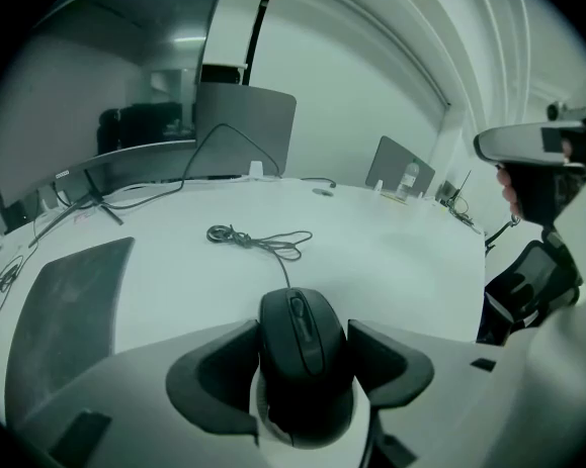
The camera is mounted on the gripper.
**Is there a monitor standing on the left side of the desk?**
Yes, a large dark monitor stands on the left side of the desk.

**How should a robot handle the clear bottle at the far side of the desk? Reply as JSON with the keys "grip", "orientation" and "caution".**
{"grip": "close gently around the middle of the body", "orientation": "keep it upright", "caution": "avoid squeezing hard, as it may deform or spill if it holds liquid"}

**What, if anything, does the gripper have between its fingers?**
The gripper has a black computer mouse between its fingers.

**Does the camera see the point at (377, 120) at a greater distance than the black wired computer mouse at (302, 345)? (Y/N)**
Y

